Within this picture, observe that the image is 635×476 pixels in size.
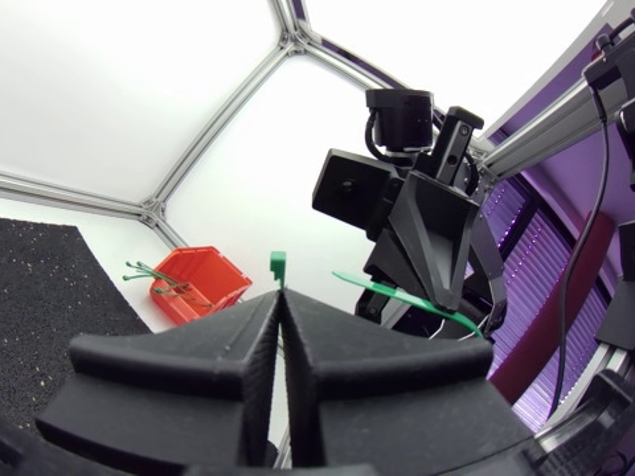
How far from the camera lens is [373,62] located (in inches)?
29.25

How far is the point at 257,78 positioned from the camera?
32.45 inches

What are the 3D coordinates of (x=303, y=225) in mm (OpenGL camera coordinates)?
(-38, 35, -829)

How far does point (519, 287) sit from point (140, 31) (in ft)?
10.18

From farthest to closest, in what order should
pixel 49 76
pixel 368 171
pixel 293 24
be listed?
pixel 293 24
pixel 49 76
pixel 368 171

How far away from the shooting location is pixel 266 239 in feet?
2.75

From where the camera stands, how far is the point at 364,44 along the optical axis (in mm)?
689

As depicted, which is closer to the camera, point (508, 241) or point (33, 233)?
point (33, 233)

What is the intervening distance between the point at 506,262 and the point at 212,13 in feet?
9.19

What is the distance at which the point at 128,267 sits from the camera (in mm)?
564

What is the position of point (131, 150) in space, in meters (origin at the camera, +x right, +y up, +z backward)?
(-0.475, 0.223, -0.642)

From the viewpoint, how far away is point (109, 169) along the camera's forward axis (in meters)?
0.62

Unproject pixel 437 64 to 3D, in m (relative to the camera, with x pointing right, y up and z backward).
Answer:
(0.295, 0.396, -0.580)

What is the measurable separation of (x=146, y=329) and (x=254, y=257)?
1.405 ft

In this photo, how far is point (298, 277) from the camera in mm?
826

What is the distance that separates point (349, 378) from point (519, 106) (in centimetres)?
68.5

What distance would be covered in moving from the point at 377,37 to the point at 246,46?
0.37 meters

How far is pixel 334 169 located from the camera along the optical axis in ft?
0.66

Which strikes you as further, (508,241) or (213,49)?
(508,241)

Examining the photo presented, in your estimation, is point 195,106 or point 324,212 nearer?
point 324,212

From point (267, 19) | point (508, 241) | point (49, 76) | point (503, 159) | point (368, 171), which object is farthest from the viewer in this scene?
point (508, 241)

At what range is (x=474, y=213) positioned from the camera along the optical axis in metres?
0.16

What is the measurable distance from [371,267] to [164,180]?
854 millimetres
